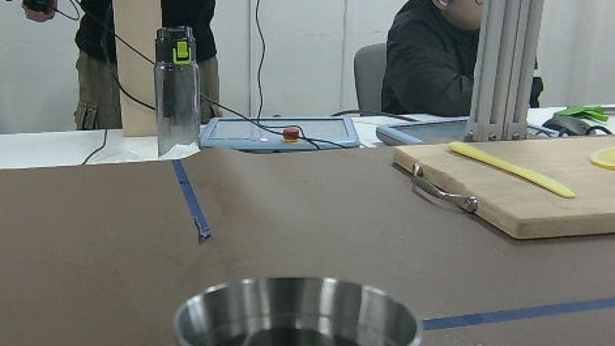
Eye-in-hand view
Prompt: Relative to the wooden board at (614,200), tell me if the bottle at (175,68) is right or left in the image.
Response: Left.

Prompt: Seen from the camera, does the wooden board at (614,200) appear closer or farther than the bottle at (175,68)?
Response: Closer.

Prompt: Quick one: the bottle at (175,68) narrower than 95 millimetres? True or false?
Response: True.

Prompt: With respect to the bottle at (175,68), does the wooden board at (614,200) appear down or up in the frame?
Response: Down.

